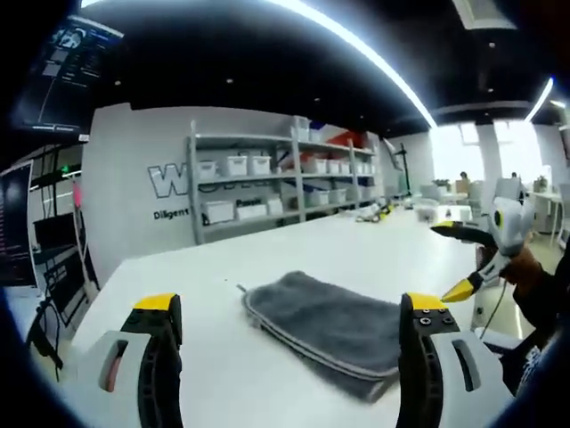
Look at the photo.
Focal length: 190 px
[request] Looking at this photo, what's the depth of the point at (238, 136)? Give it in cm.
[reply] 241.3 cm
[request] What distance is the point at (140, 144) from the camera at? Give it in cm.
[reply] 207.7 cm
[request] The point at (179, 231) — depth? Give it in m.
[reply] 2.541 m
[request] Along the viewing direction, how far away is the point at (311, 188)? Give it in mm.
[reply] 4289 mm
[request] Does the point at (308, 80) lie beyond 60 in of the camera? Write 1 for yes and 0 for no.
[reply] 1
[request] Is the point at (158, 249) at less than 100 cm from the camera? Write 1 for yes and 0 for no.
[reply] 0
